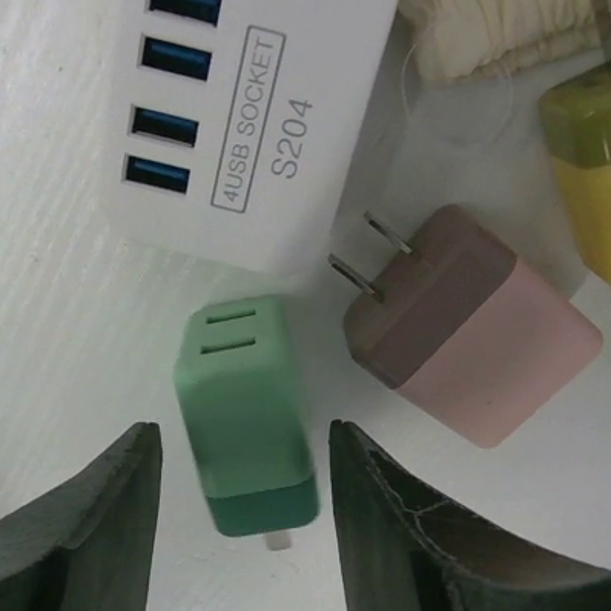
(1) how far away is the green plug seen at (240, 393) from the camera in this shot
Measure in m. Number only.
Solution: 0.138
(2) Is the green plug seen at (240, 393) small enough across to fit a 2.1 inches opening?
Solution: Yes.
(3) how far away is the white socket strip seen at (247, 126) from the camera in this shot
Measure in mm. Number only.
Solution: 125
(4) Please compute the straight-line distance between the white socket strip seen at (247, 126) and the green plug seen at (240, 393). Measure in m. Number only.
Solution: 0.053
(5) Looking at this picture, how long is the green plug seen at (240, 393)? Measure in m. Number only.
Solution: 0.055
